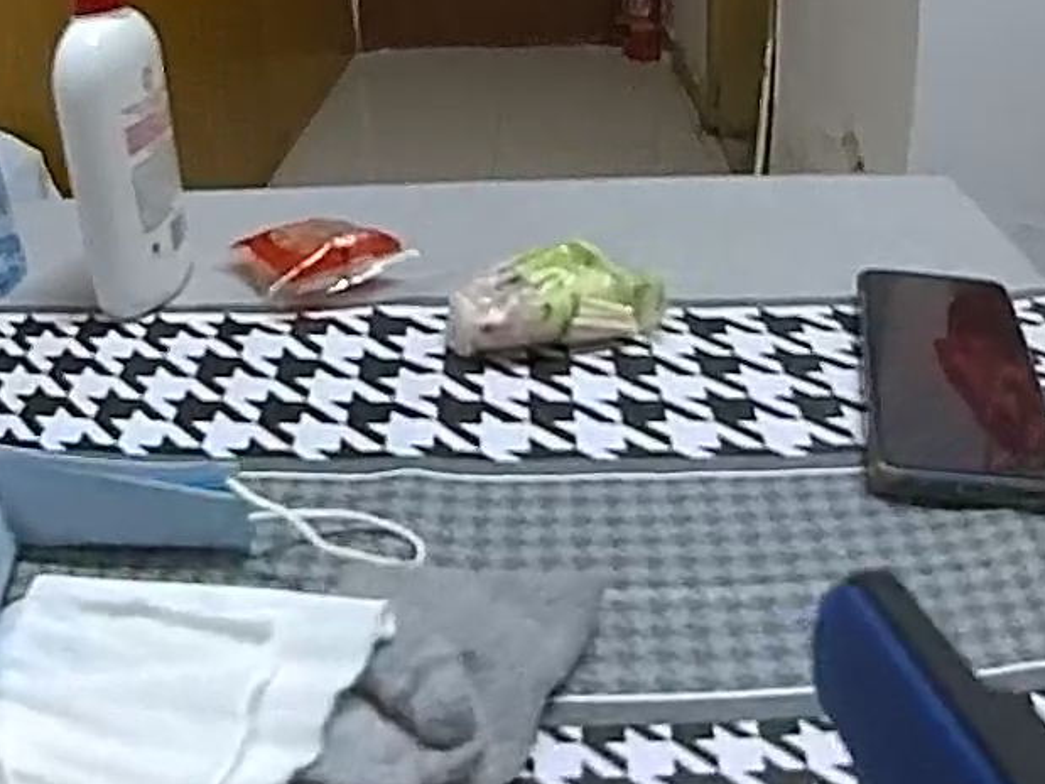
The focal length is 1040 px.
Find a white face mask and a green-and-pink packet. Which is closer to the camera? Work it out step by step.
White face mask: pixel (159, 707), depth ≈ 23.1 cm
Green-and-pink packet: pixel (556, 294), depth ≈ 42.8 cm
Comparison: 23.1 < 42.8
Answer: white face mask
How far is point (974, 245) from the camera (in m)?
0.50
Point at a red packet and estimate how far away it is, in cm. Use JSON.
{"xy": [318, 254], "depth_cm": 49.4}
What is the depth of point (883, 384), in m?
0.37
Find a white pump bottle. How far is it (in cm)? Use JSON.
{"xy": [117, 139], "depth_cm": 46.2}
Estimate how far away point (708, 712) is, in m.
0.26
